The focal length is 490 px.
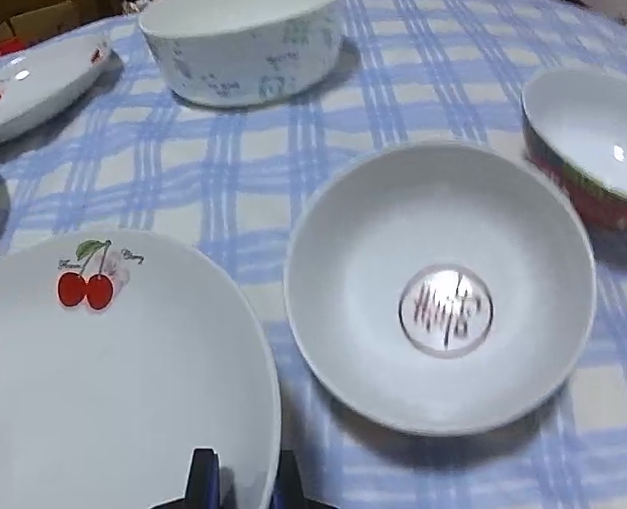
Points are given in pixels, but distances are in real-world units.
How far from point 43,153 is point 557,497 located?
0.387m

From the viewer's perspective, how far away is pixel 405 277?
0.710 feet

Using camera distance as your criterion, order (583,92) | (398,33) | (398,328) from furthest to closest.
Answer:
(398,33) > (583,92) > (398,328)

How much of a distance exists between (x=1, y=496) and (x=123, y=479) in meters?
0.055

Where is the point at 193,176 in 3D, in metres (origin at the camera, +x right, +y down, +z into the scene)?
(-0.069, -0.047, 0.281)

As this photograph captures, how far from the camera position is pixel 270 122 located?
30.7cm

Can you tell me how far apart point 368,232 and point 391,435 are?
86mm

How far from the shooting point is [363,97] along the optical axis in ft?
1.073

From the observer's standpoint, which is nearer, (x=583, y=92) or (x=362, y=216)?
(x=362, y=216)

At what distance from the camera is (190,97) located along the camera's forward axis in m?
0.332

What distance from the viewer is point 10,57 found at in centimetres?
51.4

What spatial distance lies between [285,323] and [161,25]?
0.273 meters

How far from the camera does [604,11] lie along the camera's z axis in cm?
132.9

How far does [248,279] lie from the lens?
235 millimetres

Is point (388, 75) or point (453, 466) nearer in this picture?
point (453, 466)

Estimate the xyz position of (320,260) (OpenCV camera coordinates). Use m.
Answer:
(0.003, 0.003, 0.200)

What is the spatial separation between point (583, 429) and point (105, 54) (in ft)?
1.411

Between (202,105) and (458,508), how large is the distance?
0.984ft

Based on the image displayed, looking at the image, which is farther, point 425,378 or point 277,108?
point 277,108

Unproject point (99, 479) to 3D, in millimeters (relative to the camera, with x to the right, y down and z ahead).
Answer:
(-71, 74, 141)

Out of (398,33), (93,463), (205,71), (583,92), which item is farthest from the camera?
(398,33)

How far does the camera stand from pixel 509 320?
0.642 ft

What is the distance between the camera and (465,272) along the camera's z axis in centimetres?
21.2
